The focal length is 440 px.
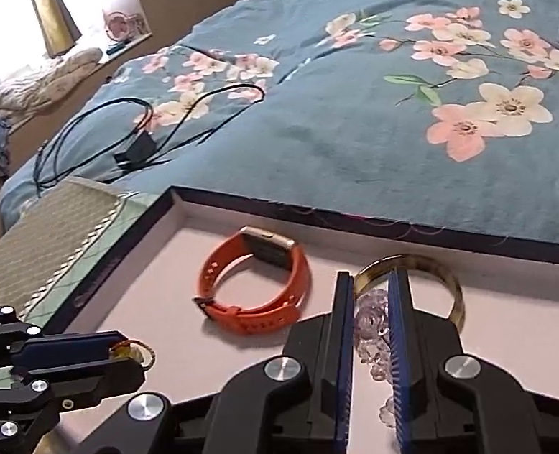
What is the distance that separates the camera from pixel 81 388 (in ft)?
0.537

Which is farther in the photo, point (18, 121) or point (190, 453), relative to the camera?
point (18, 121)

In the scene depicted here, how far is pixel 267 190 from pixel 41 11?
2349 millimetres

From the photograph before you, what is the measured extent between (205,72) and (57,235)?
63.8cm

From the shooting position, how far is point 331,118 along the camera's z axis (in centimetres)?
48.4

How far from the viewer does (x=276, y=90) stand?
0.591 m

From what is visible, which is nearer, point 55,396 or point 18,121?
point 55,396

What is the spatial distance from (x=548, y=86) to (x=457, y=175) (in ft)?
0.647

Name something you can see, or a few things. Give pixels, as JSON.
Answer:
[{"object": "bangle", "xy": [441, 274]}]

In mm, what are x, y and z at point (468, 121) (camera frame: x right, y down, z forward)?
(191, -106, 412)

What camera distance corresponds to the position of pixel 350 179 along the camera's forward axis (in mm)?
433

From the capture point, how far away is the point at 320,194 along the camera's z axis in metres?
0.439

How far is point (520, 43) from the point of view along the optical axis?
1.799ft

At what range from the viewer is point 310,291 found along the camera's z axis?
0.819ft

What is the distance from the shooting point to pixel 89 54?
2084mm

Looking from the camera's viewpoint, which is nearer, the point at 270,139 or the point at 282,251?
the point at 282,251

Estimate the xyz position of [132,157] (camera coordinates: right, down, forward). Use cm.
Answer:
(-25.2, -11.0, 71.4)

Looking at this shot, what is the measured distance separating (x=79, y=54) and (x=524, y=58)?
2.196 metres
